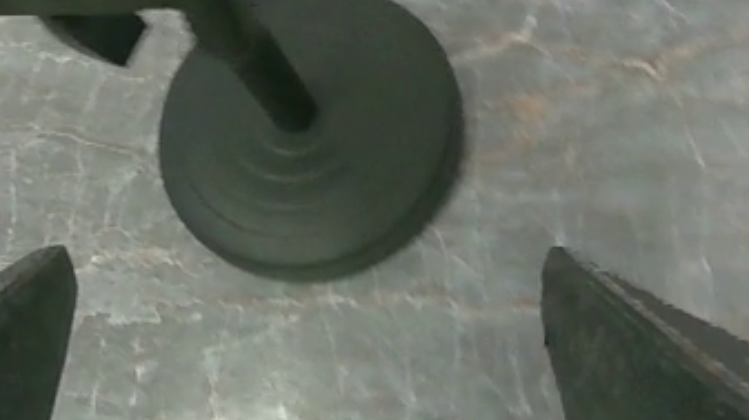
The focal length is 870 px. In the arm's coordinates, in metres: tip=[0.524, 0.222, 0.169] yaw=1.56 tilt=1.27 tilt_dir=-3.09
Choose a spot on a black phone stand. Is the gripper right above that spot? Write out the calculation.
Black phone stand: at (314, 121)
Spot straight below the gripper: (415, 388)
Gap right in the image ≈ -0.028 m
Gap up in the image ≈ 0.090 m
Image right, in the arm's axes = (cos(yaw), sin(yaw)) = (cos(1.56), sin(1.56)) = (0.011, 1.000)
Image up, in the arm's axes = (-sin(yaw), cos(yaw)) = (-1.000, 0.011)
Move = gap right × image right + gap up × image up = -0.028 × (0.011, 1.000) + 0.090 × (-1.000, 0.011) = (-0.090, -0.027) m
Target = tip + move = (0.524, 0.222) + (-0.090, -0.027) = (0.434, 0.195) m
Length of the move = √((-0.090)² + (-0.027)²) = 0.094 m
Lined up (within 0.02 m)? 0.094 ≥ 0.02, so no
